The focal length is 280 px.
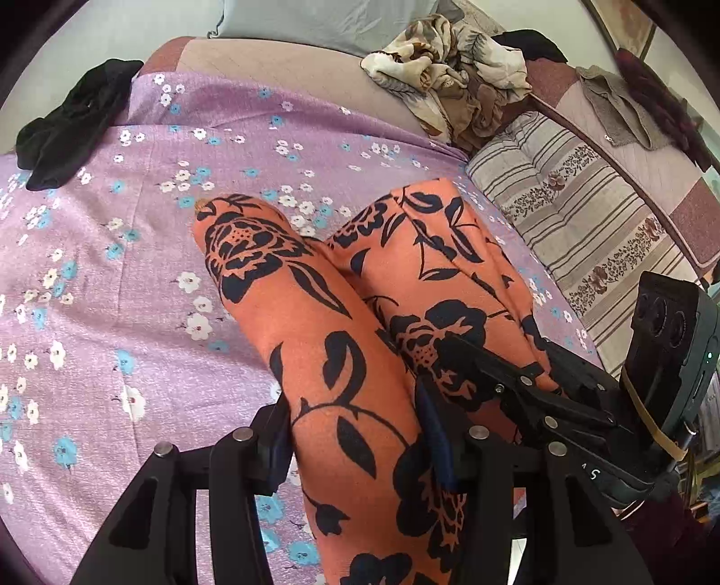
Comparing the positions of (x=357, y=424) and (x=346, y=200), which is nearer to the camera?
(x=357, y=424)

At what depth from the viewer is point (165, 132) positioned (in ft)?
1.024

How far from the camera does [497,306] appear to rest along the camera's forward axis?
0.444ft

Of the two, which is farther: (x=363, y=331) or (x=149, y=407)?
(x=149, y=407)

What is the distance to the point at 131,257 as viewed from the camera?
206 mm

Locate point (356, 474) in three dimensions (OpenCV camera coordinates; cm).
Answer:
(-0.1, 5.3, 7.7)

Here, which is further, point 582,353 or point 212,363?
point 582,353

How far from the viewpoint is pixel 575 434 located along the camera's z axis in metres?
0.076

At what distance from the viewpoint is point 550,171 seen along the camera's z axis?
508 millimetres

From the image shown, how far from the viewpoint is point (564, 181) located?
480 millimetres

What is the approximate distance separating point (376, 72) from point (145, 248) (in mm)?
564

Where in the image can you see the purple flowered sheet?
(112, 270)

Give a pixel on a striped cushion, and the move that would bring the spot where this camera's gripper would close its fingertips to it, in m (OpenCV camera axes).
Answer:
(584, 217), offset (0.518, -0.244, 0.314)

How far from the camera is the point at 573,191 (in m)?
0.462

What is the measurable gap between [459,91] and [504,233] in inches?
16.51

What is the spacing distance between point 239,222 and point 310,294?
2.78 inches

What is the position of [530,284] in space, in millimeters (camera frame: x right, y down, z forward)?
(315, -44, 432)

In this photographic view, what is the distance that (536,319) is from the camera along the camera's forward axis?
0.369 m

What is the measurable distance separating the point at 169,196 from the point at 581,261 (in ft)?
2.479
